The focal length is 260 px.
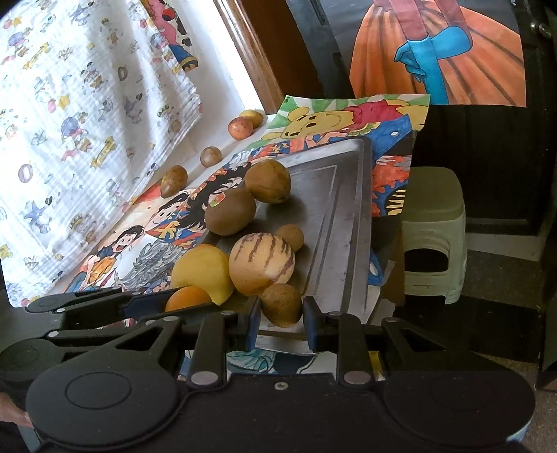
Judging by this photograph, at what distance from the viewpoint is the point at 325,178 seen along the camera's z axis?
0.31m

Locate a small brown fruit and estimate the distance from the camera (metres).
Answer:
(281, 304), 0.134 metres

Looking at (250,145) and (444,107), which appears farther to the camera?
(444,107)

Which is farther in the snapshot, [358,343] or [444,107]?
[444,107]

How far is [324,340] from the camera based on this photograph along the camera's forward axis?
94 millimetres

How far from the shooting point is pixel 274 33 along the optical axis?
550 millimetres

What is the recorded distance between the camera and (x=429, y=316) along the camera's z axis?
0.71 m

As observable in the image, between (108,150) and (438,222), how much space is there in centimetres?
76.0

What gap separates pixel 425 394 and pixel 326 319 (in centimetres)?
6.0

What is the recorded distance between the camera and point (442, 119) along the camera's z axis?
2.086ft

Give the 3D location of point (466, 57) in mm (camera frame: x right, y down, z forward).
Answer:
(525, -518, 454)

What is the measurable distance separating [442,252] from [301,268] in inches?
22.77

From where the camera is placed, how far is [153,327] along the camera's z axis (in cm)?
7.6

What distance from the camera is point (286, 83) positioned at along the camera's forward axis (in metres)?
0.62

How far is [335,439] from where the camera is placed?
0.122ft

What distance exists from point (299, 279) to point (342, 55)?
74.7 cm

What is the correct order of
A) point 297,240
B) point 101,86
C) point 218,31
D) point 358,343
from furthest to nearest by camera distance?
point 218,31
point 101,86
point 297,240
point 358,343

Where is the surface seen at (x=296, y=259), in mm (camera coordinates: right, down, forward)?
(14, 17, 232)
